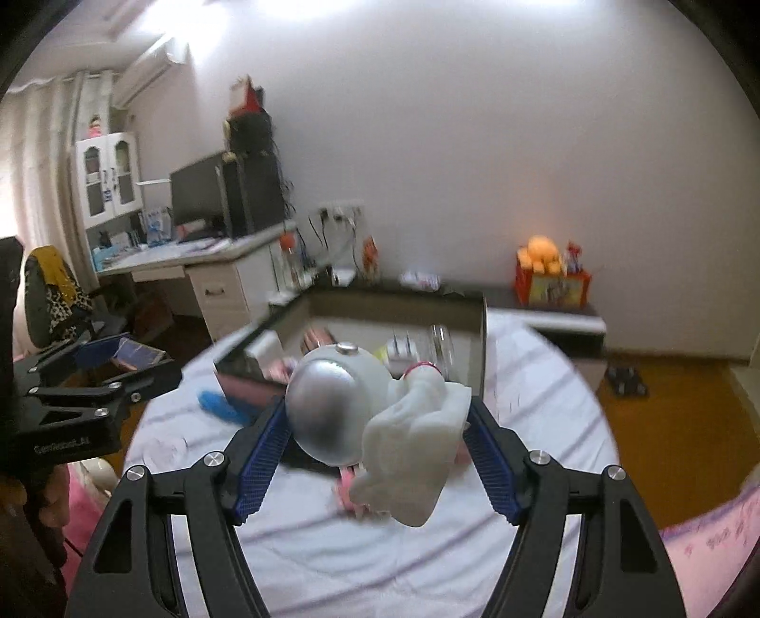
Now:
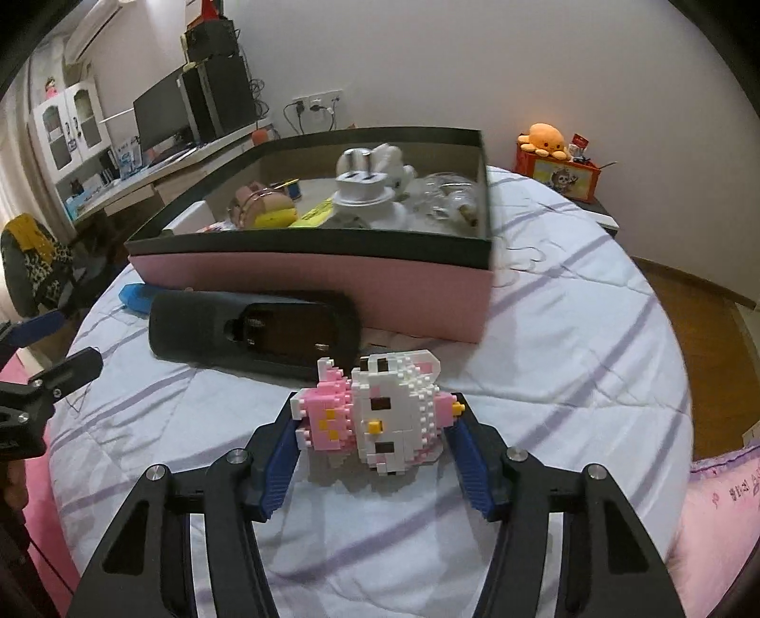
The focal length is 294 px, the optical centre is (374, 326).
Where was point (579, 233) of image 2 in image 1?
[548, 376]
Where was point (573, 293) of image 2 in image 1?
[537, 425]
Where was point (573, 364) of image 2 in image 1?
hidden
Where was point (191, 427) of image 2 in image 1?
[295, 507]
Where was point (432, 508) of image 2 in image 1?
[447, 544]
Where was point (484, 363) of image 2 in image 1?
[475, 472]
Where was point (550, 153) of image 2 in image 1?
[546, 267]
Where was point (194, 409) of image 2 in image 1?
[295, 496]
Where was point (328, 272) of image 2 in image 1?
hidden
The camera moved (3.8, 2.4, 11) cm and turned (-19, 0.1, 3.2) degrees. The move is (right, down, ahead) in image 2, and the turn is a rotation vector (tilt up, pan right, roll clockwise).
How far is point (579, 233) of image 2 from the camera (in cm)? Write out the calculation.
Match in image 1: (548, 376)
Lens distortion: too large to triangulate
Depth ≈ 19.5 cm
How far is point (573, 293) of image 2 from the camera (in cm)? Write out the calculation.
Match in image 1: (537, 425)
Lens distortion: too large to triangulate
Depth ≈ 15.3 cm
